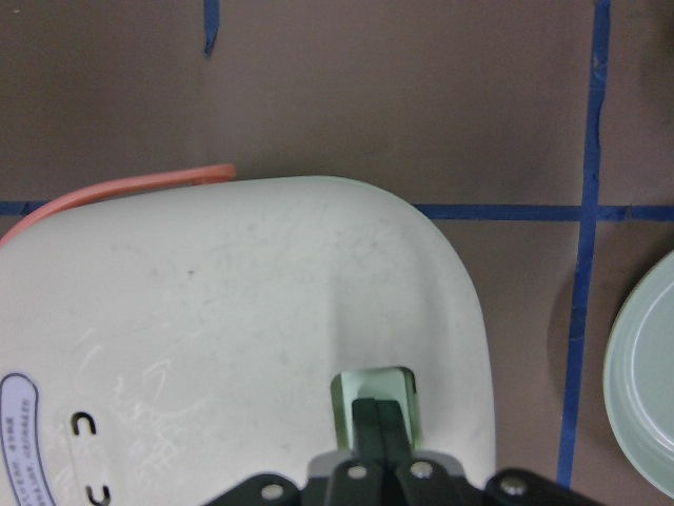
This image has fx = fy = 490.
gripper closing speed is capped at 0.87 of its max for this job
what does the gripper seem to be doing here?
it looks like it's pressing or reaching for the pale green button on the white appliance.

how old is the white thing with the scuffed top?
can't tell its age from a photo.

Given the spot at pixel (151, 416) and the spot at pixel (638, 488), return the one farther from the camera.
The spot at pixel (638, 488).

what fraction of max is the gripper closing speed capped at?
it's capped at 0.87 of its max.

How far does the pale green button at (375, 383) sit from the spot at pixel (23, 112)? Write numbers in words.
Thirty-two centimetres.

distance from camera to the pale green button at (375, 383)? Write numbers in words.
Fifteen centimetres.

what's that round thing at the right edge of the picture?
a pale green plate or shallow dish

